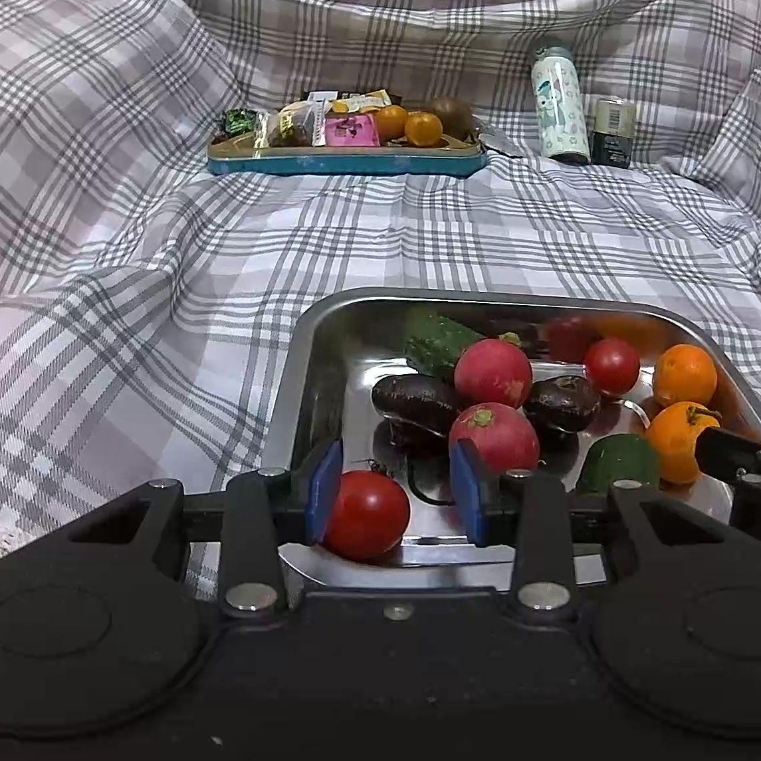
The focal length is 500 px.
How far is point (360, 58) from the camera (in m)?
0.621
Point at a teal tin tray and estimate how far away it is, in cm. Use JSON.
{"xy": [452, 157], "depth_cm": 48.4}
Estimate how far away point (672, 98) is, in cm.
55.4
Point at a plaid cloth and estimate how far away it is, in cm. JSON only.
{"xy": [82, 310], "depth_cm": 17.5}
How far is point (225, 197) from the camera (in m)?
0.412
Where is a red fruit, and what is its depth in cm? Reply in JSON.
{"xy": [492, 370], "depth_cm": 22.2}
